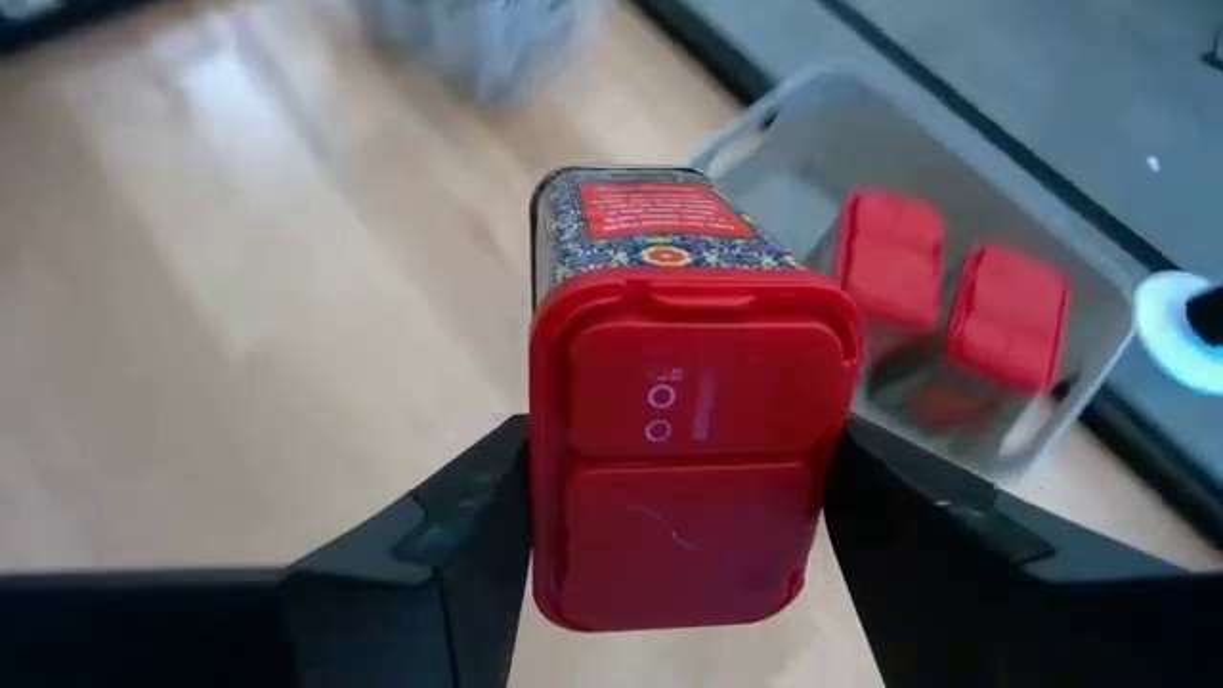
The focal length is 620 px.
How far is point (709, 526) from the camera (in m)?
0.10
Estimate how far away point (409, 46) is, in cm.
39.0
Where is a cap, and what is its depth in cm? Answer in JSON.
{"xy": [555, 430], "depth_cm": 8.6}
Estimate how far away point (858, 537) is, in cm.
8.7
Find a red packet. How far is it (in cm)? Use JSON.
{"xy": [683, 450], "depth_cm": 8.9}
